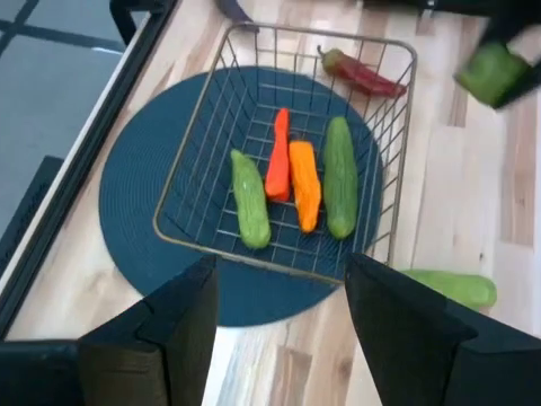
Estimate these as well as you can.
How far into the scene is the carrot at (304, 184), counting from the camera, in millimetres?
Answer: The carrot at (304, 184) sits about 457 millimetres away.
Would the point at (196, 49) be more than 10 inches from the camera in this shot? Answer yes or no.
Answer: Yes.
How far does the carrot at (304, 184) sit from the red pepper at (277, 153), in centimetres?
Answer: Roughly 5.5 centimetres in a straight line.
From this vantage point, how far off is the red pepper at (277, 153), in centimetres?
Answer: Estimated at 47.3 centimetres.
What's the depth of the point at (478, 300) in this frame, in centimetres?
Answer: Close to 39.0 centimetres.
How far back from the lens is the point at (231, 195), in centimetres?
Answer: 48.6 centimetres from the camera.
